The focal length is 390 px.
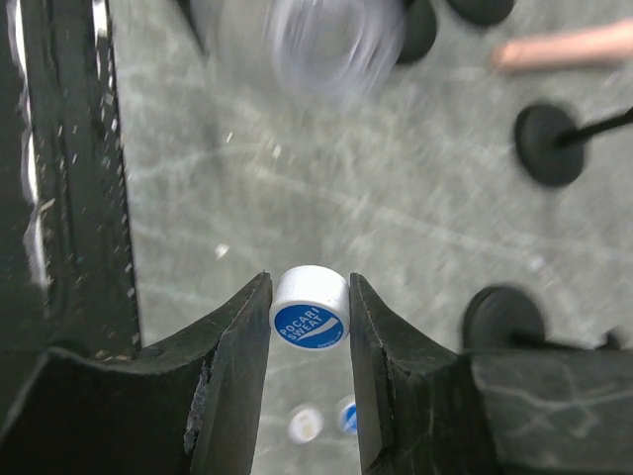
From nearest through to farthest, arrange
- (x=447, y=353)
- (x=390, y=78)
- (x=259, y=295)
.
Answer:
(x=447, y=353) → (x=259, y=295) → (x=390, y=78)

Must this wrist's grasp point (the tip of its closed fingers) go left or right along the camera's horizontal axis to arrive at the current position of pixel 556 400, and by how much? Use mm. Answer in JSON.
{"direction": "right", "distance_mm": 24}

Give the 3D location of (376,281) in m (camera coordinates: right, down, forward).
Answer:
(0.053, 0.047, 0.394)

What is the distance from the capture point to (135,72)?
0.338 m

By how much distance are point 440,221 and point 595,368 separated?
40.5cm

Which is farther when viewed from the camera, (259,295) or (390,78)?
(390,78)

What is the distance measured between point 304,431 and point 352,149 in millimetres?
276

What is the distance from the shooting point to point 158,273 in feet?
1.088

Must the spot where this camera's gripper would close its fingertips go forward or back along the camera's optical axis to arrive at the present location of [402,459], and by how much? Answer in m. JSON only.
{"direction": "back", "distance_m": 0.090}

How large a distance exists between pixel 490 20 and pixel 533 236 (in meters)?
0.260

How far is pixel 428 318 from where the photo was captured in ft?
1.342

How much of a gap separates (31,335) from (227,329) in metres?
0.293

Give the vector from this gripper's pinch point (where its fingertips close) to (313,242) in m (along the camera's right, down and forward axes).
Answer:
(-0.005, -0.011, 0.227)

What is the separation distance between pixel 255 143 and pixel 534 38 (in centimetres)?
38.8

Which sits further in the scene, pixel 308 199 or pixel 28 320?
pixel 308 199

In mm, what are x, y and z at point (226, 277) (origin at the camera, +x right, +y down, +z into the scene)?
(-88, 38, 349)

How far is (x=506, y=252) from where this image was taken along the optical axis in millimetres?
448

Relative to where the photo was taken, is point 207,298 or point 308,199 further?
point 308,199

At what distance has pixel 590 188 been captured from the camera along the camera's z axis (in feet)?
1.631

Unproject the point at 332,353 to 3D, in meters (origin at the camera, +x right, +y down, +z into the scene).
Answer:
(0.009, 0.114, 0.374)

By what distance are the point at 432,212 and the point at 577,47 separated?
28.1 cm

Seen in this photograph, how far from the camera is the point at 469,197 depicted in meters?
0.437

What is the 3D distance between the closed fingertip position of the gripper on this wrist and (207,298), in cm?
22.0

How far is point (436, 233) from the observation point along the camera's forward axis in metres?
0.420

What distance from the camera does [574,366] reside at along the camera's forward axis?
3.3cm

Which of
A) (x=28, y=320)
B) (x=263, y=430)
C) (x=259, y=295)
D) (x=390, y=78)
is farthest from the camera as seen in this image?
(x=390, y=78)

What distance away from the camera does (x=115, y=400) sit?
0.155 ft
